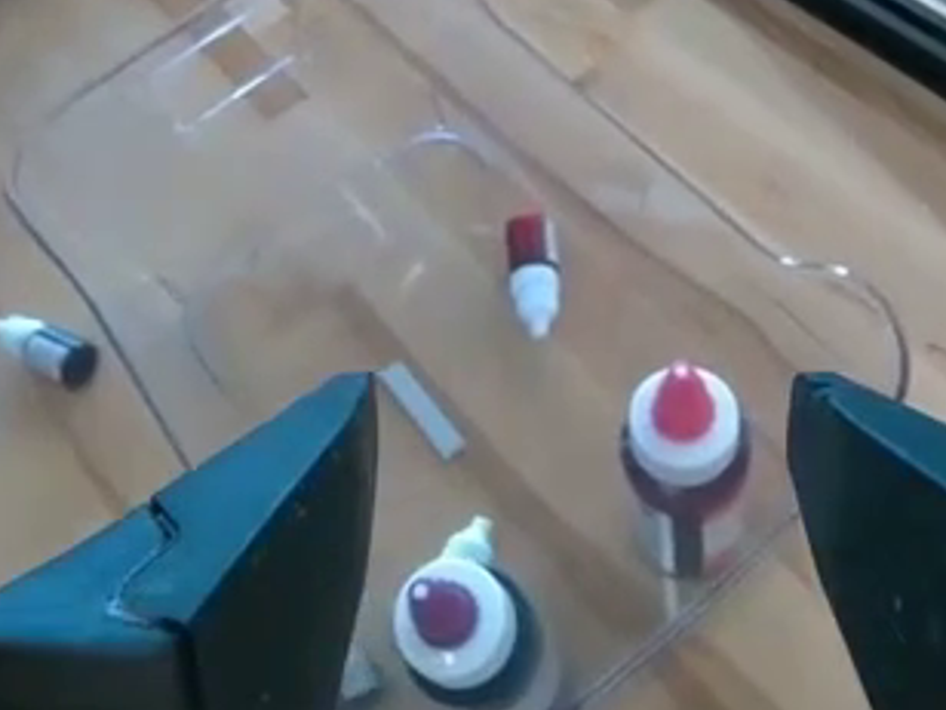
How much jaw opening does the white cap near (683, 462) require? Roughly is fine. Reply in plain English. The real-world width of the white cap near (683, 462) is close to 0.03 m.
